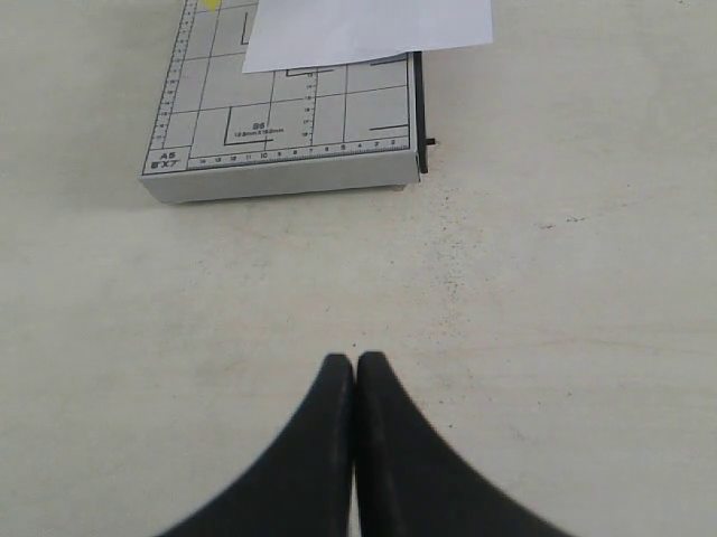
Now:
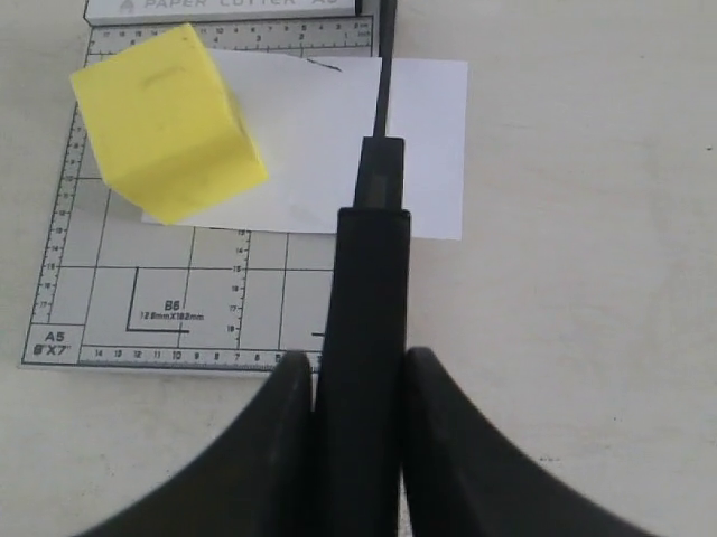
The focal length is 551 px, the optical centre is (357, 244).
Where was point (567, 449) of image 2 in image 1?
[585, 210]
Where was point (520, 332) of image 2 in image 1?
[537, 139]
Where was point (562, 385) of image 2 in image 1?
[576, 169]
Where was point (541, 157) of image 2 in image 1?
[542, 27]
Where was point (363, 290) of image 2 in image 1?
moved
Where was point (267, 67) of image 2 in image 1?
out of view
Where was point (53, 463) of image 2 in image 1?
[158, 271]
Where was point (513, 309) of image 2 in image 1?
[530, 125]
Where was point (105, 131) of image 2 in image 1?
out of view
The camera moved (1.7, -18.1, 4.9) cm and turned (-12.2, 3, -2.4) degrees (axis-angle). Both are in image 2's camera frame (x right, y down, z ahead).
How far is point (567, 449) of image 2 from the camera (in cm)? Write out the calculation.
Match in image 1: (585, 210)
Lens distortion: small
Corrected for the turn = (585, 210) rotated by (12.2, -3, 2.4) degrees = (563, 100)
Parallax in y = 100 − 449 = -349 px
Pixels from centre = 100 − 244 = -144 px
Depth = (focal length × move down − pixels from centre × move ahead) / parallax = (551 × (-18.1) − (-144) × 4.9) / (-349) = (-9973.1 − (-705.6)) / (-349) = -9267.5 / (-349) = 26.6 cm
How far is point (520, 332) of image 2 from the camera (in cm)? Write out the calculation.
Match in image 1: (537, 139)
Lens distortion: small
Corrected for the turn = (537, 139) rotated by (12.2, -3, 2.4) degrees = (523, 21)
Parallax in y = 21 − 332 = -311 px
Pixels from centre = 21 − 244 = -223 px
Depth = (focal length × move down − pixels from centre × move ahead) / parallax = (551 × (-18.1) − (-223) × 4.9) / (-311) = (-9973.1 − (-1092.7)) / (-311) = -8880.4 / (-311) = 28.6 cm
